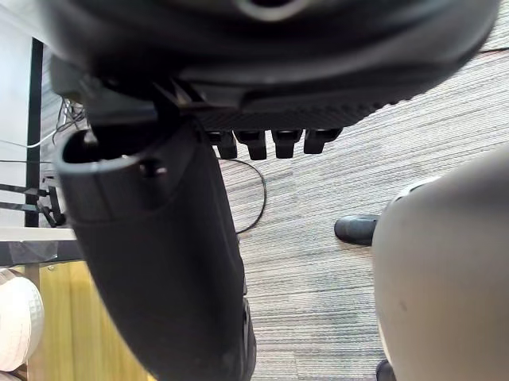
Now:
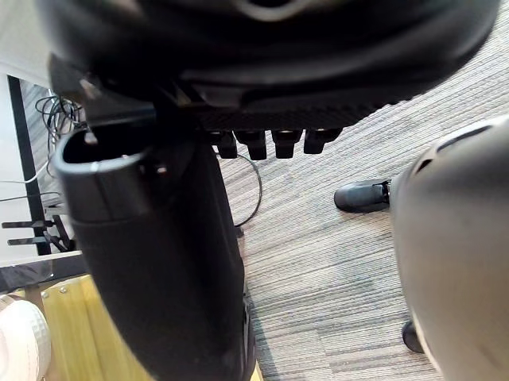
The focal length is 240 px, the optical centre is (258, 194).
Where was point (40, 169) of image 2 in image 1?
[45, 137]
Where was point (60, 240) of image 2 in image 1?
[51, 211]
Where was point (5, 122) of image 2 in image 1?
[20, 83]
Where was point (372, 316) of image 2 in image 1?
[350, 348]
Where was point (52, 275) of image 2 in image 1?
[55, 256]
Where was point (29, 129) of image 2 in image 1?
[42, 95]
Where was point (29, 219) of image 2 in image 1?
[24, 185]
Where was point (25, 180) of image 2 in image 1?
[28, 145]
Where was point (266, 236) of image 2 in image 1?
[260, 249]
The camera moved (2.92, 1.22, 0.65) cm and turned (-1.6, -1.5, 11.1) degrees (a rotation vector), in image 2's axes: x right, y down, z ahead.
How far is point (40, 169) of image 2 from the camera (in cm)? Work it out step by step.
In image 1: (45, 137)
Lens distortion: small
Corrected for the turn = (45, 137) rotated by (1.6, 1.5, -11.1) degrees = (48, 172)
Shift in x = 48 - 40 = 8 px, too small to triangulate
Estimated depth ≈ 107.0 cm
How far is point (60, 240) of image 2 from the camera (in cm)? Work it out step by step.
In image 1: (51, 211)
Lens distortion: small
Corrected for the turn = (51, 211) rotated by (1.6, 1.5, -11.1) degrees = (69, 242)
Shift in x = 69 - 60 = 9 px, too small to triangulate
Estimated depth ≈ 93.6 cm
